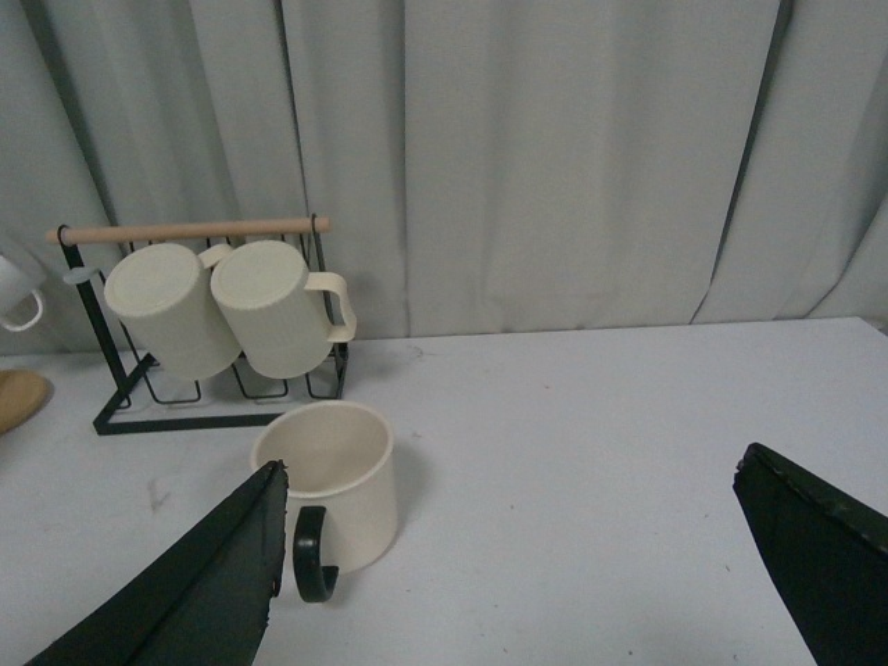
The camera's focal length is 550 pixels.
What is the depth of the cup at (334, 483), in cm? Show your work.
Actual size ≈ 11.9 cm
Endpoints: (306, 406), (365, 565)
Size in the image = sqrt((365 - 306)^2 + (565 - 406)^2) = 170 px
Distance = focal length * actual size / size in the image = 550 * 11.9 / 170 = 38.5 cm
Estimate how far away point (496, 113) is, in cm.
50.0
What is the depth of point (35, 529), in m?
0.42
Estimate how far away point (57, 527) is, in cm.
42.2
